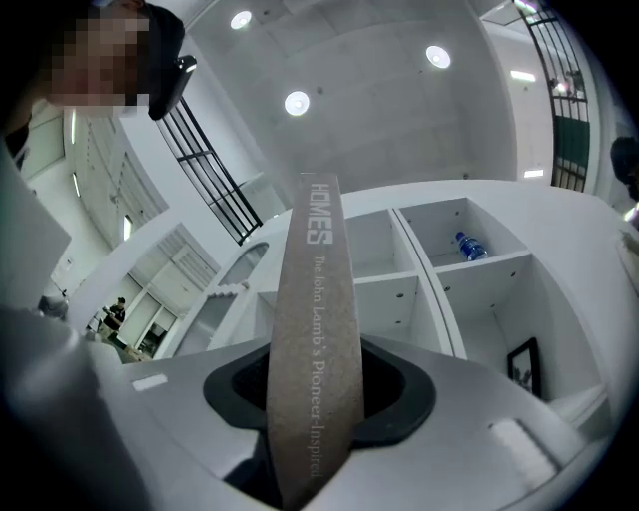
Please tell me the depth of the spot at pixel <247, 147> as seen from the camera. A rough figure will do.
~10 feet
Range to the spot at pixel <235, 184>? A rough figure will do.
~8 feet
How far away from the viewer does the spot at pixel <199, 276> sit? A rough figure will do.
~7 feet
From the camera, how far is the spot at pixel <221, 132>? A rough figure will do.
~8 feet
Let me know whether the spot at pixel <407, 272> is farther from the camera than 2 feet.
nope
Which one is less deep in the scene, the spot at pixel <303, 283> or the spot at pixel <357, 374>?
the spot at pixel <357, 374>
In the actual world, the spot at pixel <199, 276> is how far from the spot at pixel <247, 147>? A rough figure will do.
~10 feet
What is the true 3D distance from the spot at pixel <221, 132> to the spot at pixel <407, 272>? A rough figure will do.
~13 feet
